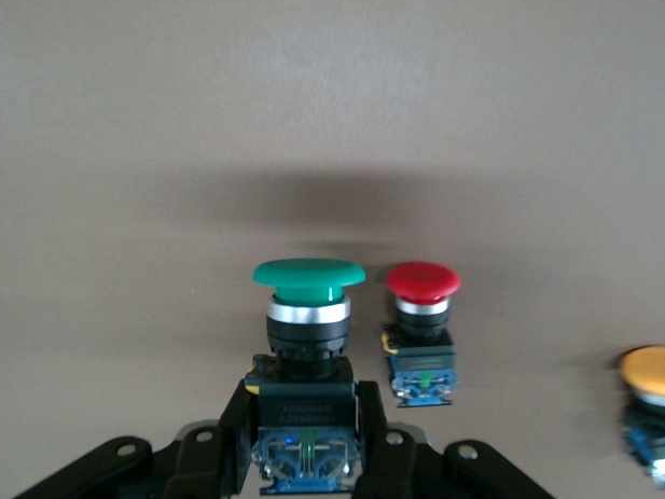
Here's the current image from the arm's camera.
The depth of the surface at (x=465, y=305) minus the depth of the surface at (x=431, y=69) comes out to 34 mm.
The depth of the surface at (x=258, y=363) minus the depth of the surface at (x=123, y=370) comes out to -121 mm.
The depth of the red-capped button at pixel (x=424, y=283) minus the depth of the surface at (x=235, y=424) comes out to 93 mm.
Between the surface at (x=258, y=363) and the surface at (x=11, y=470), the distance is 275 mm.
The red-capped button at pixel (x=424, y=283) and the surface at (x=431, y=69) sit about 111 mm from each other.
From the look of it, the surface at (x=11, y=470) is 296 mm from the camera.
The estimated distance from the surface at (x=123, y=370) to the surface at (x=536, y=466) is 282 mm.
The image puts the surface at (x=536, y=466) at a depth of 277 mm.
